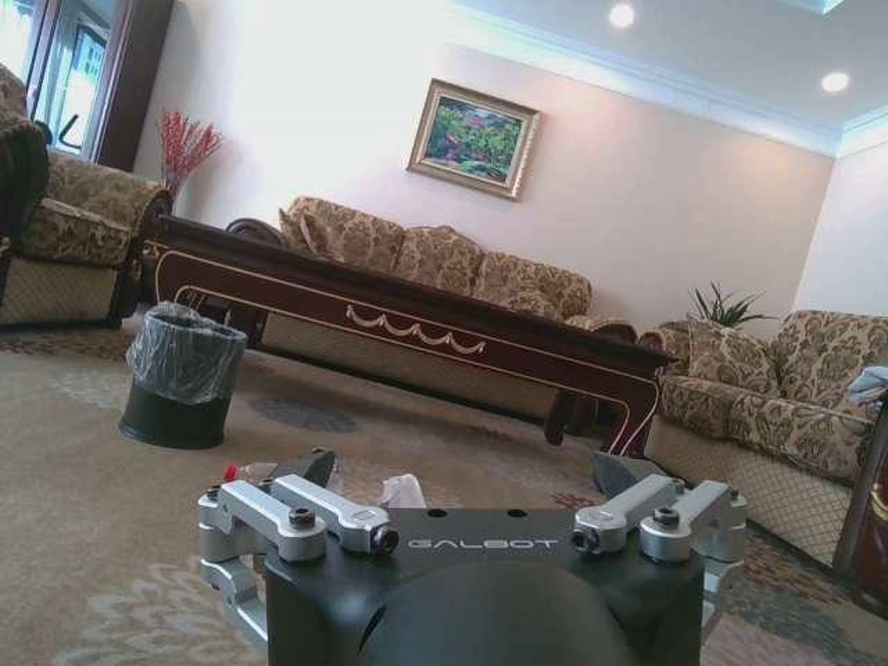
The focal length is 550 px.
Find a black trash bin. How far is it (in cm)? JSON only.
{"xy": [182, 376], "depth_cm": 114.6}
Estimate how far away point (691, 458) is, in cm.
218.9
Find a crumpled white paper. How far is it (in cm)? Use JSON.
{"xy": [404, 491], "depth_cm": 113.8}
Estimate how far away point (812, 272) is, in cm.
381.5
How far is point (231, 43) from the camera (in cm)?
361.7
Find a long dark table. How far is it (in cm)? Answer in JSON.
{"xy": [418, 297], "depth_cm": 170.2}
